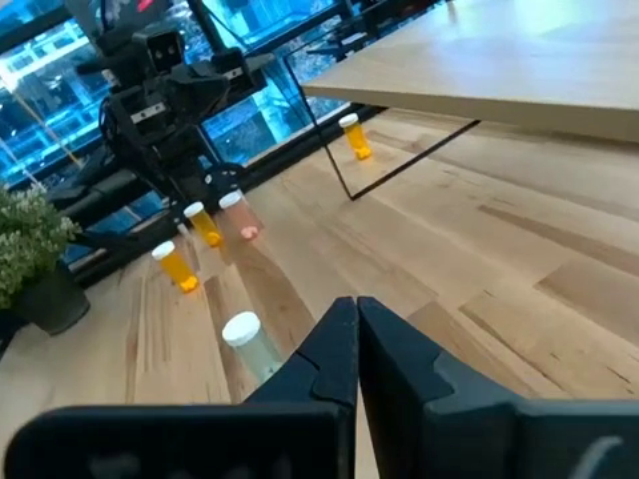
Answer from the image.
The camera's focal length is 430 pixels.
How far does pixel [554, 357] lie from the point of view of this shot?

24.6 centimeters.

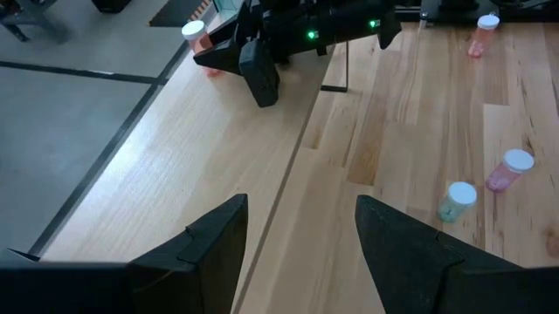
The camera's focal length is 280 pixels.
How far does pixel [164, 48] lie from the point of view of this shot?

216.4 centimeters.

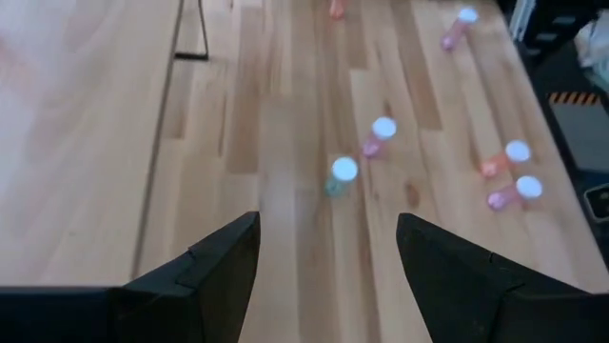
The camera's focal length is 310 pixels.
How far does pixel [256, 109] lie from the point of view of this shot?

40.4 centimeters.

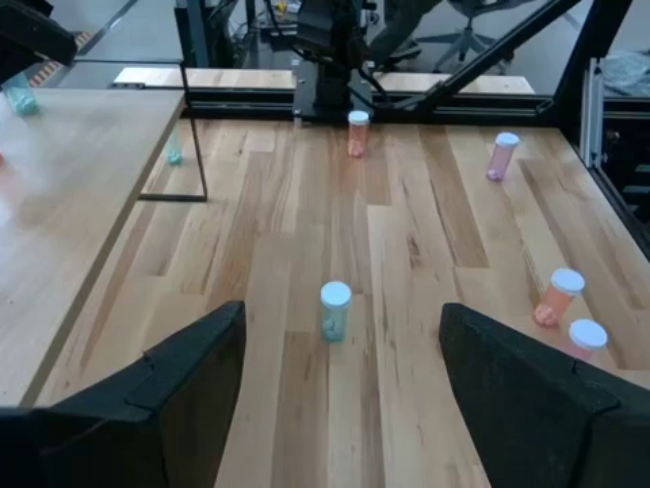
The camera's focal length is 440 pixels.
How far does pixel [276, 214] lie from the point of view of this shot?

54.1 centimeters.

